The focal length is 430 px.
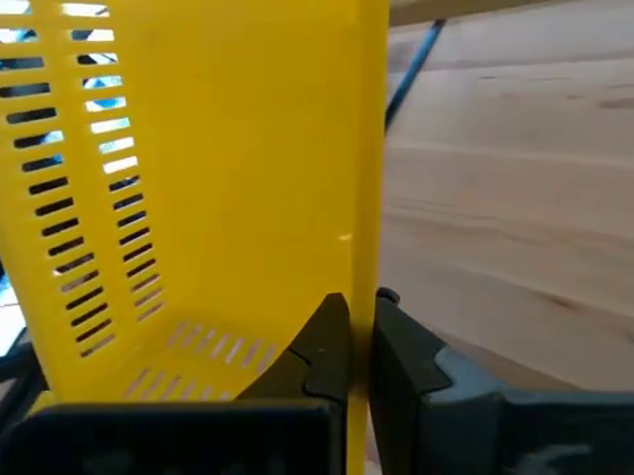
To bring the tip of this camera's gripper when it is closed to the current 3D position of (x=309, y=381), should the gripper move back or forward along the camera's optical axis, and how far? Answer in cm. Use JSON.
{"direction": "back", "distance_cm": 4.7}

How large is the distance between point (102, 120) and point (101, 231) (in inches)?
1.80

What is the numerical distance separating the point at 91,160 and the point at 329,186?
3.83 inches

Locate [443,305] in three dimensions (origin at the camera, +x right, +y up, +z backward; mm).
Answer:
(81, -44, -276)

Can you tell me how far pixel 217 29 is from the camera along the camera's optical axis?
0.16 m

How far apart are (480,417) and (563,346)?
8.52 inches

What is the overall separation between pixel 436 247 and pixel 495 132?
4.06 inches

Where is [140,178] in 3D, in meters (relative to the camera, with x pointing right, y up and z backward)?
(-0.080, 0.026, -0.191)

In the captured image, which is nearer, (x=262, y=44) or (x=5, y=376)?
(x=262, y=44)

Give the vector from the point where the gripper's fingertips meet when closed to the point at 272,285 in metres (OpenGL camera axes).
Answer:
(-0.029, -0.002, -0.077)

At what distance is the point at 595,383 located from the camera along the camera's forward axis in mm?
210

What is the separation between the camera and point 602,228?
0.24m

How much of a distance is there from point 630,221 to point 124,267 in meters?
0.27

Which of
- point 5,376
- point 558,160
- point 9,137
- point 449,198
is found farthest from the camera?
point 5,376

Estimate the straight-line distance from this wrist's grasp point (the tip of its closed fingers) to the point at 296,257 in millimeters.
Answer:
72

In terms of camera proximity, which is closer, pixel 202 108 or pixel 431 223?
pixel 202 108

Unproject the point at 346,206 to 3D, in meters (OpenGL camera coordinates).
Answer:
(0.011, 0.012, -0.164)

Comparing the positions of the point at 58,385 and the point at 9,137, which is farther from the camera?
the point at 58,385

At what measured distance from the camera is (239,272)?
0.625 feet

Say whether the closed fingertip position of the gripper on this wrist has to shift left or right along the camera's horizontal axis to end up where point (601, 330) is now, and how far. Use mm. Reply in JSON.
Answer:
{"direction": "right", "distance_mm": 138}

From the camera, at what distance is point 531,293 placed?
0.25 metres

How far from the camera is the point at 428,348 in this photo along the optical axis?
0.07m

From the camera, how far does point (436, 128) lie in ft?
1.19

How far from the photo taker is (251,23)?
0.15 metres

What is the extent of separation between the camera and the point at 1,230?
0.471 feet

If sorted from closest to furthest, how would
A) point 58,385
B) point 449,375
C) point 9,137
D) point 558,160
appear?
point 449,375
point 9,137
point 58,385
point 558,160

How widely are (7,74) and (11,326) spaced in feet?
2.13
